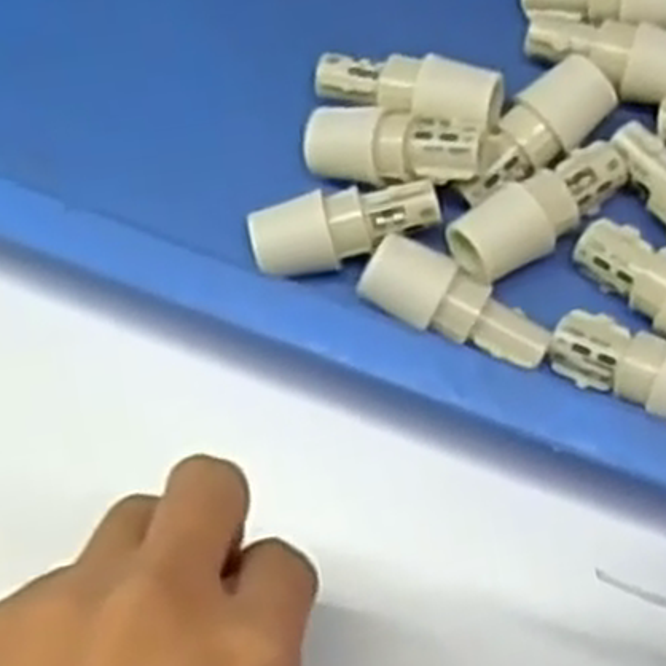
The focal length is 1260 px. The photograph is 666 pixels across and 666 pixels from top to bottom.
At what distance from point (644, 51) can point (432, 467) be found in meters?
0.136

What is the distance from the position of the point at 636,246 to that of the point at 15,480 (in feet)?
0.639

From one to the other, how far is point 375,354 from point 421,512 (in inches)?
2.12

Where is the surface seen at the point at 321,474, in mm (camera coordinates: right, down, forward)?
(-3, 40, 359)

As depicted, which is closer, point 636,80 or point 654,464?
point 654,464

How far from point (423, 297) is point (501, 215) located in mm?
32

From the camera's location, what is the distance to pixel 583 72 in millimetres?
361

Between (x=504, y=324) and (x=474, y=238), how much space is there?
2.5 cm

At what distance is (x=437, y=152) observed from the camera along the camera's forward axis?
35.2 cm

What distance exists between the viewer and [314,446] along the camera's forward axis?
0.362m

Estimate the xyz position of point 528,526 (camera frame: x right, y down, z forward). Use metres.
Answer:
(0.054, 0.054, 0.348)

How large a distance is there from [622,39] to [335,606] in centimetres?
18.3

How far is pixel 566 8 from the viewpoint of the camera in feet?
1.250

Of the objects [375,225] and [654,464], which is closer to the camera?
[654,464]

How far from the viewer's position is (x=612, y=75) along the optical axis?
366mm

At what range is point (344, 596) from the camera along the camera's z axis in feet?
1.138

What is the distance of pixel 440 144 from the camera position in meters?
0.351

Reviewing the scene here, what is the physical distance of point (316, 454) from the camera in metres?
0.361

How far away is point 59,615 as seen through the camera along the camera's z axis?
24.6 cm

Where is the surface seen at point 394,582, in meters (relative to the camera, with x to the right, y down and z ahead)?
(0.017, 0.069, 0.347)
